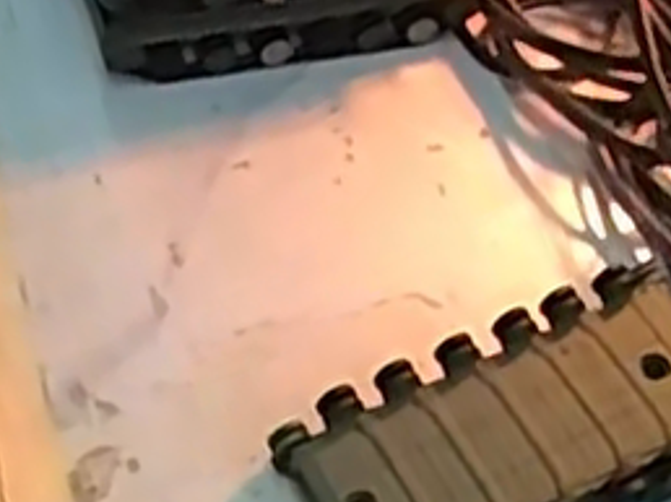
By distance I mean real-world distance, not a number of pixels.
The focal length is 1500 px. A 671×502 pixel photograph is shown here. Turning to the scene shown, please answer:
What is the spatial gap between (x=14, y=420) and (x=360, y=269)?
0.266 ft

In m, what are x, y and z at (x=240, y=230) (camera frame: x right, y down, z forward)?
(-0.021, -0.005, 0.325)

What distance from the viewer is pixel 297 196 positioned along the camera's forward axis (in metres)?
0.333

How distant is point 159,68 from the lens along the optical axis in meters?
0.346

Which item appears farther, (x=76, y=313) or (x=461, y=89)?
(x=461, y=89)

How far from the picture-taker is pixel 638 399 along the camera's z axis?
292 mm

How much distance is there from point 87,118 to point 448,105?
0.084 meters

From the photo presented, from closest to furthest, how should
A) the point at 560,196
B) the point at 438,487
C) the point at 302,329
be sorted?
the point at 438,487 < the point at 302,329 < the point at 560,196

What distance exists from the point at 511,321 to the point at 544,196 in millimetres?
55

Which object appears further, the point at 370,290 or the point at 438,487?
the point at 370,290

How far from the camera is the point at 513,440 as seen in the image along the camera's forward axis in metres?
0.285

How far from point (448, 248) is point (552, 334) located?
0.039 m

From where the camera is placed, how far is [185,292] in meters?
0.314

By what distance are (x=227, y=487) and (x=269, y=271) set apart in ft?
0.173

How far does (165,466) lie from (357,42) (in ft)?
0.402

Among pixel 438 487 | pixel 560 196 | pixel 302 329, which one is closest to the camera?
pixel 438 487

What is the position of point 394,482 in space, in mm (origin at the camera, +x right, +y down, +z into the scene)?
(11, 42, 277)

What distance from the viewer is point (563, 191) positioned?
34.5 centimetres

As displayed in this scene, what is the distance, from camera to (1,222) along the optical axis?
1.030 ft

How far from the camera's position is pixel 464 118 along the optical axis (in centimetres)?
35.2

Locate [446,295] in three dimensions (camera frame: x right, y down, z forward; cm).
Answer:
(2.3, 0.9, 32.2)

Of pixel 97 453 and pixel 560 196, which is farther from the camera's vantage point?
pixel 560 196

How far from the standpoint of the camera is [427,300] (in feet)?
1.051
